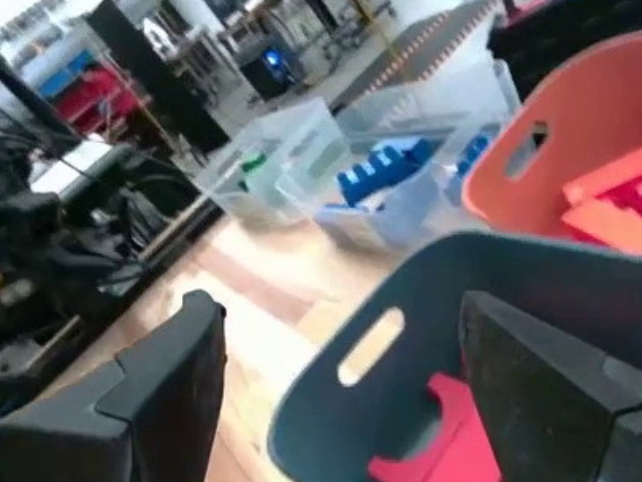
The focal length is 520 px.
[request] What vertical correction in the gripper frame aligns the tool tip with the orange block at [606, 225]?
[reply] down 3.1 cm
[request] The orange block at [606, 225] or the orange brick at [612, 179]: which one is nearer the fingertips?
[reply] orange block
